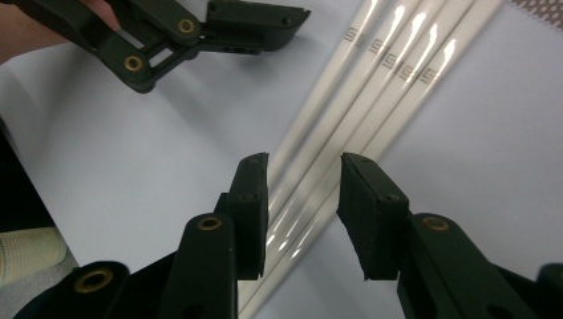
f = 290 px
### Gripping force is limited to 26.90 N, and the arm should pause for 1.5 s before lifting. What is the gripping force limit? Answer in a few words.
26.90 N

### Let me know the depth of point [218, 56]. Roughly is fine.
About 15 centimetres

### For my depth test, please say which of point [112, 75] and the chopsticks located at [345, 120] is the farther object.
Point [112, 75]

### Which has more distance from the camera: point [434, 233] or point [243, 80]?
Point [243, 80]

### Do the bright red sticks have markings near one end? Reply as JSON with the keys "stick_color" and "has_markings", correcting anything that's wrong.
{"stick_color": "white", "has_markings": true}

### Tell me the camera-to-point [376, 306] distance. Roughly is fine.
About 12 centimetres

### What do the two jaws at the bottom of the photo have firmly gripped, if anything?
Nothing, the jaws are open

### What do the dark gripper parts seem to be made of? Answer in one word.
Plastic

